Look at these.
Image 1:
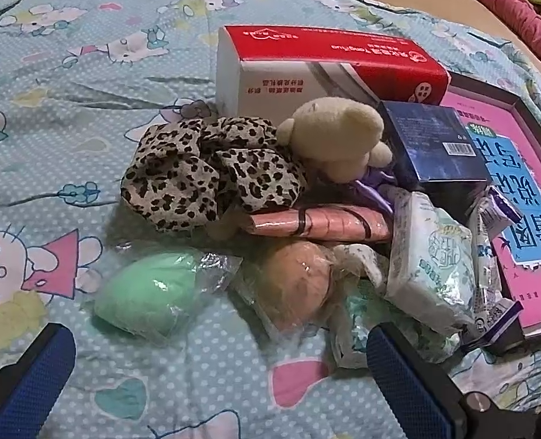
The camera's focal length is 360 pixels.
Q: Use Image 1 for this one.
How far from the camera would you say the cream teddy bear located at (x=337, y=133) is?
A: Around 18.3 centimeters.
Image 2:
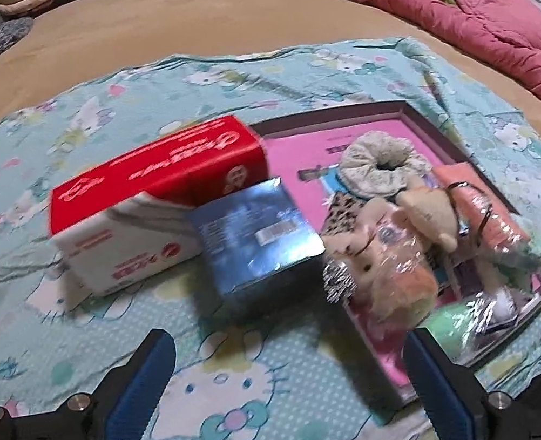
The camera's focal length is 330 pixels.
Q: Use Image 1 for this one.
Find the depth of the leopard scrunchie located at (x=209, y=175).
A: The camera is 18.8 centimeters from the leopard scrunchie located at (x=209, y=175).
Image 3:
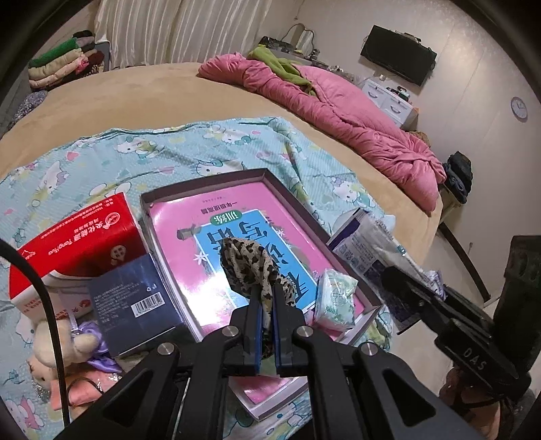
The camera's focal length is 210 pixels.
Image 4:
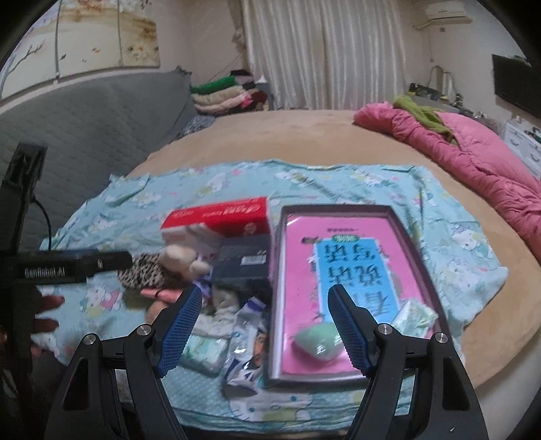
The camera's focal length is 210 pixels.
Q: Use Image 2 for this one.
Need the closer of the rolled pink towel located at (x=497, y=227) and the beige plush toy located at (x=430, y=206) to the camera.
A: The nearer one is the rolled pink towel.
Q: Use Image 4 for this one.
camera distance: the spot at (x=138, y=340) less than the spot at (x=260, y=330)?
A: Yes
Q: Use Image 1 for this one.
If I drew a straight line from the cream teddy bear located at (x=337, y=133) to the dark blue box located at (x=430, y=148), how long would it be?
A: Around 8.6 centimeters.
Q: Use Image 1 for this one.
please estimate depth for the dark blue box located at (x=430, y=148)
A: 22.5 centimeters.
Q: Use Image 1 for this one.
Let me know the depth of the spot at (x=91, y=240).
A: The depth is 20.3 centimeters.
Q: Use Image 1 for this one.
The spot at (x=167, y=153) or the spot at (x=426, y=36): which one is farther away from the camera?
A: The spot at (x=426, y=36) is further away.
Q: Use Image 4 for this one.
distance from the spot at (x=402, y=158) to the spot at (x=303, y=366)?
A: Best guess: 75.8 centimeters.
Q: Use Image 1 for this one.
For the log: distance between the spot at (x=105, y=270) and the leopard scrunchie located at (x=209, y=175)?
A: roughly 8.5 centimeters
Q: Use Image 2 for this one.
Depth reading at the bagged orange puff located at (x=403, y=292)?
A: Its depth is about 19.8 centimeters.
